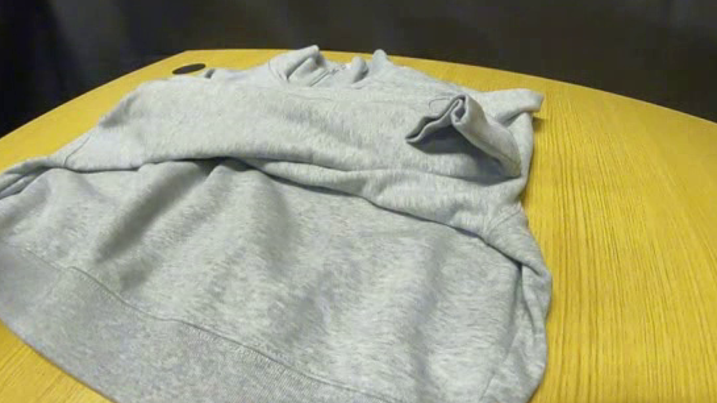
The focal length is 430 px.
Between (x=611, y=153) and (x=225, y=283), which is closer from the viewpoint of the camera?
(x=225, y=283)

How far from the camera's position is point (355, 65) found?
541mm

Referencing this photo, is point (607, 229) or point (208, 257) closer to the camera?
point (208, 257)

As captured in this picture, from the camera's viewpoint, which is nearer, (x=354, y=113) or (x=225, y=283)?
(x=225, y=283)

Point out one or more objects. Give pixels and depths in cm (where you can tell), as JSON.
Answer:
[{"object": "ribbed hem band", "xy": [215, 373]}, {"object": "small rumpled knot", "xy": [472, 129], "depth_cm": 26.9}]

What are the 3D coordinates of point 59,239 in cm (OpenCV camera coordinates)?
(-19.9, 2.3, 23.0)

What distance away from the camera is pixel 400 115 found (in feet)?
1.104

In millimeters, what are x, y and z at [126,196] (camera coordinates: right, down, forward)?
(-154, -7, 254)

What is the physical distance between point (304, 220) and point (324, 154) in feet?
0.228

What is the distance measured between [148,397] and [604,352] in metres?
0.217

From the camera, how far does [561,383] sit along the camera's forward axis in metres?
0.160

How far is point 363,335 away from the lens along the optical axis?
0.181 m

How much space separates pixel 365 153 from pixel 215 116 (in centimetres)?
13.6

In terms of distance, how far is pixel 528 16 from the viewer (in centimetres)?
56.3

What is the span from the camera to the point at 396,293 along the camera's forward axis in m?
0.203

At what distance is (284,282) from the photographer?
0.664ft

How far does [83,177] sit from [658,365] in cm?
43.3

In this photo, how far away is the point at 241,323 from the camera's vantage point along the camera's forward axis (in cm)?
18.0
